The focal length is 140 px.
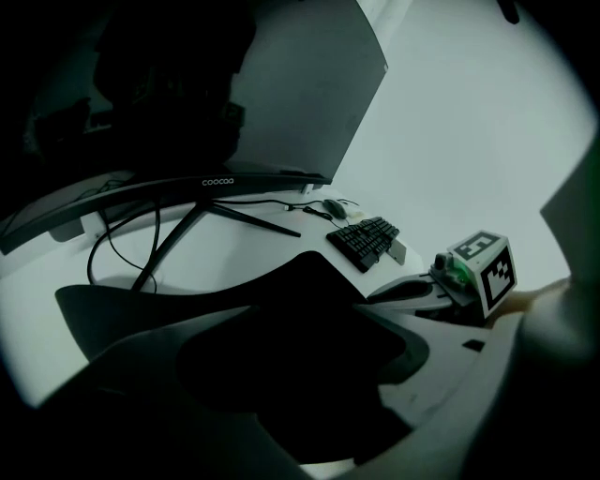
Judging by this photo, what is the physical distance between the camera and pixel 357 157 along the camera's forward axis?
25.77 inches

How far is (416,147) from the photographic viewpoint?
48.1 centimetres

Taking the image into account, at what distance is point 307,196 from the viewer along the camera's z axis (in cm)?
53.5

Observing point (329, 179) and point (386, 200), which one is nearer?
point (329, 179)

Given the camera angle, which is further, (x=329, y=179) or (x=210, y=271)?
(x=329, y=179)

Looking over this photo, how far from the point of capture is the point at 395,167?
0.57 metres

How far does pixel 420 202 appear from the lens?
55.7 centimetres

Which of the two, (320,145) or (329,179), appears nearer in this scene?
(320,145)

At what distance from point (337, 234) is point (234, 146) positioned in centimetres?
29.4

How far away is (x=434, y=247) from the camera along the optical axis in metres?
0.57

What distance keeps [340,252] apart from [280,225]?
0.16 meters

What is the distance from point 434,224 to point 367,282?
1.899ft

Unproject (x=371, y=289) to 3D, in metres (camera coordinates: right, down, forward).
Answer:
(0.155, 0.114, 0.293)

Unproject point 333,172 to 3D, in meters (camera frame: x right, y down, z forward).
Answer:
(0.082, -0.181, 0.360)

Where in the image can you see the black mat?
(282,300)

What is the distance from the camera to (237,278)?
19.6cm

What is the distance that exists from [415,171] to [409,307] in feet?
2.29

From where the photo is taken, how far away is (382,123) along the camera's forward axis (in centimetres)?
51.9
